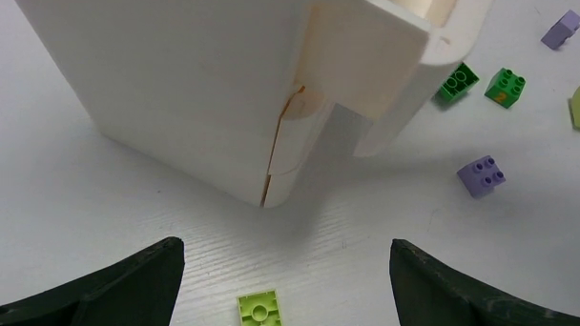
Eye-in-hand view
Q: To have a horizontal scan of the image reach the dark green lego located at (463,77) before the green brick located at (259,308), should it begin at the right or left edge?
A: Right.
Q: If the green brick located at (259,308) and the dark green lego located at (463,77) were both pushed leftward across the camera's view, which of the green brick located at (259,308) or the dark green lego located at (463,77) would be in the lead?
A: The green brick.
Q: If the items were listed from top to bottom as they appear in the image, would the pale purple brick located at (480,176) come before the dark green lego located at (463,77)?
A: No.
